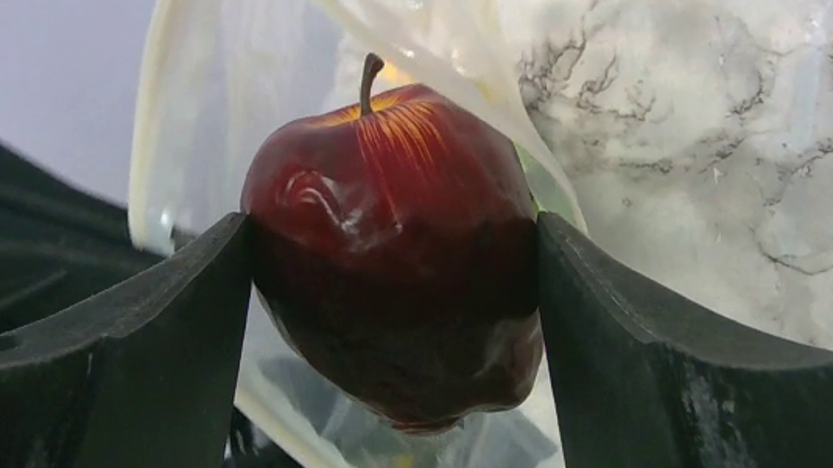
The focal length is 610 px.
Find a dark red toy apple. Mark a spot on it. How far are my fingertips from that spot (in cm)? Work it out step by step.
Where the fingertips would meet: at (399, 230), depth ≈ 14.9 cm
Dark red toy apple: at (390, 247), depth ≈ 12.1 cm
Forward = object depth − fingertip depth = 12.1 − 14.9 = -2.8 cm
Right of the fingertips ≈ -0.1 cm
Down from the fingertips ≈ 0.0 cm
Straight-line distance = √(forward² + right² + down²) = √((-2.8)² + (-0.1)² + 0.0²) = 2.8 cm
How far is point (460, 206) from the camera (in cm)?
12.5
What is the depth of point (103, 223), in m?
0.161
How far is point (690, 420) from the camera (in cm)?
6.1
